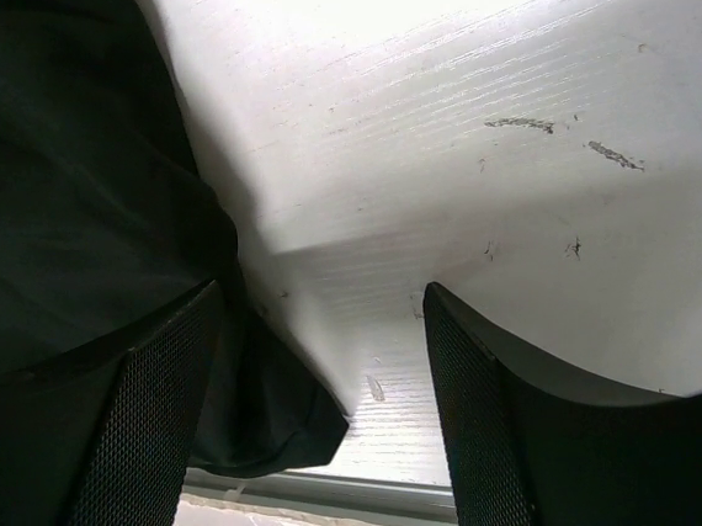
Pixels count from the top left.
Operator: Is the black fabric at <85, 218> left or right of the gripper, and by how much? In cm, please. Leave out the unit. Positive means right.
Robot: -6.9
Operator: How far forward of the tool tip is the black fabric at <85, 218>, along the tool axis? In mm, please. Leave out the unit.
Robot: 11
